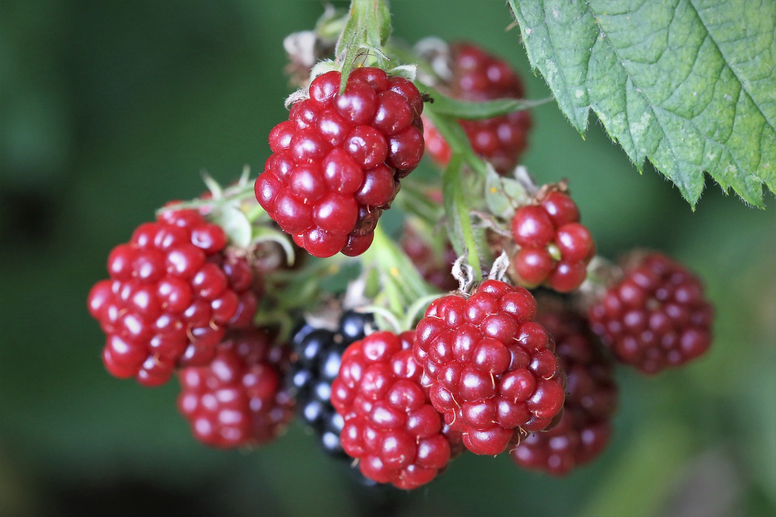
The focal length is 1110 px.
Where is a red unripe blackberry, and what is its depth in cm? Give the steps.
Position in the image: (342, 160)
Opposite edges: (294, 240), (392, 77)
Size in pixels = sqrt((392 - 294)^2 + (240 - 77)^2) = 190 px
True size: about 1.9 cm
Depth = focal length * true size / size in pixels = 1110 * 1.9 / 190 = 11.1 cm
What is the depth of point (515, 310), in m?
0.11
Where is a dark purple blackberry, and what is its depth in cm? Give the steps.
Position in the image: (323, 374)
Opposite edges: (324, 450), (346, 312)
Size in pixels = sqrt((346 - 324)^2 + (450 - 312)^2) = 140 px
True size: about 1.7 cm
Depth = focal length * true size / size in pixels = 1110 * 1.7 / 140 = 13.5 cm
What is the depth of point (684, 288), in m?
0.15
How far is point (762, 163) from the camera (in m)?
0.12
